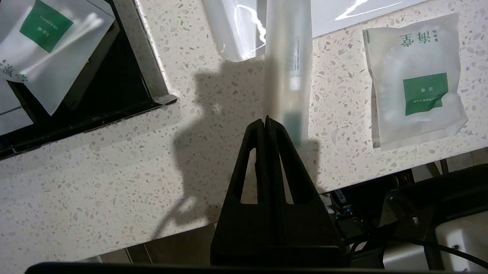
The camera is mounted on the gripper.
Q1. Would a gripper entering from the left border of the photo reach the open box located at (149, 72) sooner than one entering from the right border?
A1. yes

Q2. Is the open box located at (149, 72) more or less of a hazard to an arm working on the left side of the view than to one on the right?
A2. more

